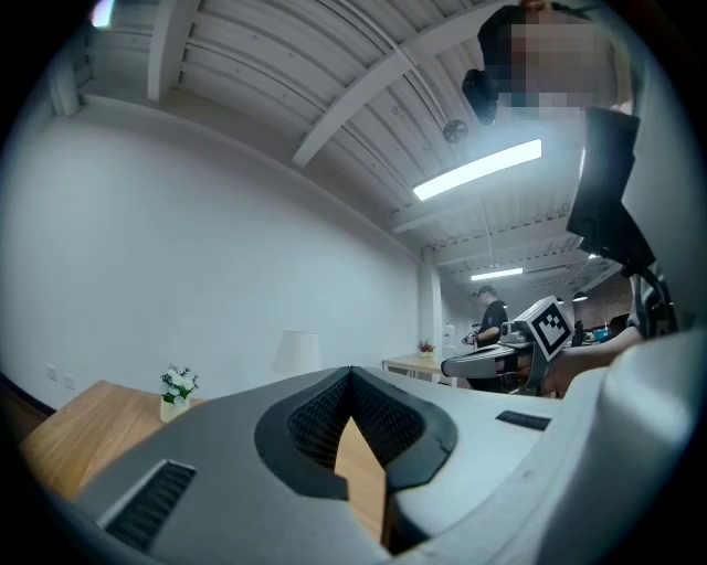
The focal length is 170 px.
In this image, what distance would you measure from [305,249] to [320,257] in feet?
0.620

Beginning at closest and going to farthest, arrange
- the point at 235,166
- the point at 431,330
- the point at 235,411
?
the point at 235,411 → the point at 235,166 → the point at 431,330

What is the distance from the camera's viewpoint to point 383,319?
2.295 metres

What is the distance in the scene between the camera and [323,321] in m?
1.624

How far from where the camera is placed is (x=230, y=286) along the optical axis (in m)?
1.100

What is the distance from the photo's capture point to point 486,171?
100.6 centimetres

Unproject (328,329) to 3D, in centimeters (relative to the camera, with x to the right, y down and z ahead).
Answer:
(-25.8, 51.8, 165.3)

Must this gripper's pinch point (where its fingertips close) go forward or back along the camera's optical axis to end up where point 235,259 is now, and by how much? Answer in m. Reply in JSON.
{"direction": "forward", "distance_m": 1.044}

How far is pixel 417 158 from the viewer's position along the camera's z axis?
159.7 centimetres

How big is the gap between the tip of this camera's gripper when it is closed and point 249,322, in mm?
1363

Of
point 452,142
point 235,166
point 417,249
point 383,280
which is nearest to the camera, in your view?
point 452,142

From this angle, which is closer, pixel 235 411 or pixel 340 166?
pixel 235 411

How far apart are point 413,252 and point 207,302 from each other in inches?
125.00

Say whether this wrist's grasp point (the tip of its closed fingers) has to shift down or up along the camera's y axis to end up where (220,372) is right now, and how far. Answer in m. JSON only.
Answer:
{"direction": "down", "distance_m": 0.629}

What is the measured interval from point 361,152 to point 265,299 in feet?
5.998

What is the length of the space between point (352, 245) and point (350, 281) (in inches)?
18.79

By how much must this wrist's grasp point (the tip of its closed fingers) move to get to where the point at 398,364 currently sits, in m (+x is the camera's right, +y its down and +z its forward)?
(0.563, 1.056, 1.864)

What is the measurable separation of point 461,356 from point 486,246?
3662mm

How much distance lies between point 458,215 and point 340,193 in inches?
78.29

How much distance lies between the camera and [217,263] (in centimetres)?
105.0

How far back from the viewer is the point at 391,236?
256.0 cm

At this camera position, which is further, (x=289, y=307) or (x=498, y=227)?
(x=498, y=227)

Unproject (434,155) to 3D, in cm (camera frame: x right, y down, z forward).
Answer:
(90.6, -139.4, 151.2)

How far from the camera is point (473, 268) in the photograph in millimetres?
4332

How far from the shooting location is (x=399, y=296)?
266.3 centimetres

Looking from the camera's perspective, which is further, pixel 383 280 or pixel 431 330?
pixel 431 330

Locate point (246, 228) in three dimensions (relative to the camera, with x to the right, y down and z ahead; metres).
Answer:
(-0.901, -0.422, 1.237)
